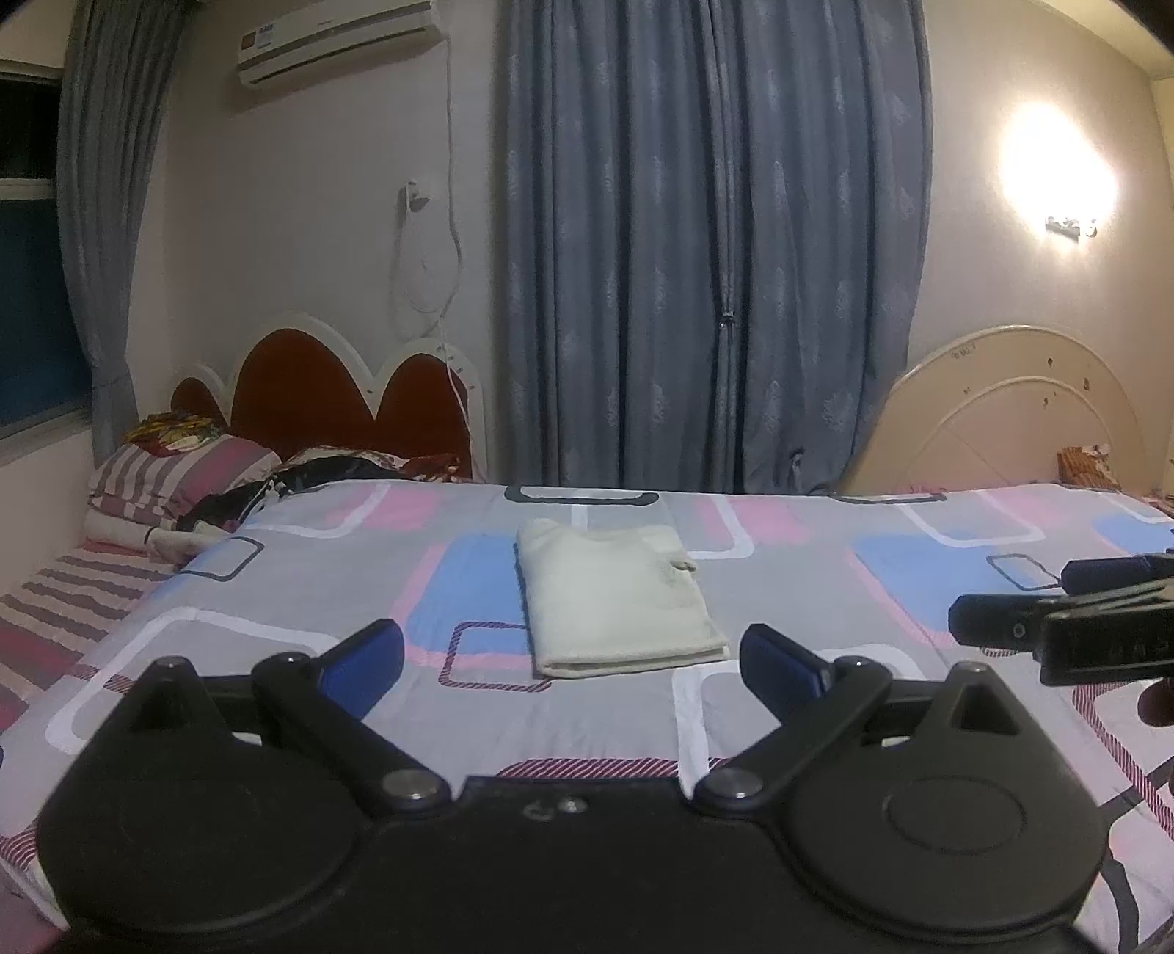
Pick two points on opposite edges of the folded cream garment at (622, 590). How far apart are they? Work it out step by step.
True span ≈ 18.2 cm
Edges: (525, 604), (696, 581)
Span in pixels = √((696 − 525)² + (604 − 581)²) = 173 px
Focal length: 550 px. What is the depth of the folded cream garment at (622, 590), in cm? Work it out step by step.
Depth = focal length × true span ÷ span in pixels = 550 × 18.2 ÷ 173 = 57.9 cm
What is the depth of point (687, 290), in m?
1.51
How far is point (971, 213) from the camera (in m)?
1.30
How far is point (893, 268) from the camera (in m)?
1.34
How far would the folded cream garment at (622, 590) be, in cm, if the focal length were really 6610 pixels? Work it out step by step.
Depth = focal length × true span ÷ span in pixels = 6610 × 18.2 ÷ 173 = 695.4 cm
